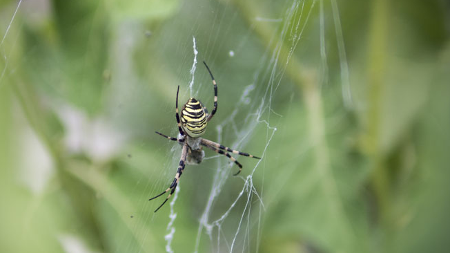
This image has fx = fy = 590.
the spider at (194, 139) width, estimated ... 2.8 centimeters.
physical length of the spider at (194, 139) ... 4.1 centimeters.
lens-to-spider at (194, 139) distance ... 16.3 centimeters.
